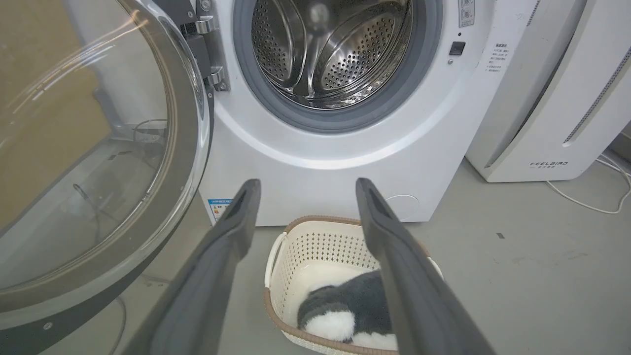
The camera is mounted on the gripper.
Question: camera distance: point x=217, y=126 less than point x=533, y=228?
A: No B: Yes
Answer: B

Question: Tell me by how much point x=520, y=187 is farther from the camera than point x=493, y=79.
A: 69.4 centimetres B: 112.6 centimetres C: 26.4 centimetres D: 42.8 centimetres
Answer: D

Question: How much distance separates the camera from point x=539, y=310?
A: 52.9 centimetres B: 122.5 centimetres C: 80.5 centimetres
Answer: A

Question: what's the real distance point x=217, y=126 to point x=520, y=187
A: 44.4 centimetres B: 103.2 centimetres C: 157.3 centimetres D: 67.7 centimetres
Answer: B

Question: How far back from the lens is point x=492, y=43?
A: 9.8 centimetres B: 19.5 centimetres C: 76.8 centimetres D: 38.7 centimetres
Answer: D

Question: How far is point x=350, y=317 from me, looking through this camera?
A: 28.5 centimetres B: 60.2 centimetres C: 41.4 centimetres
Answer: C

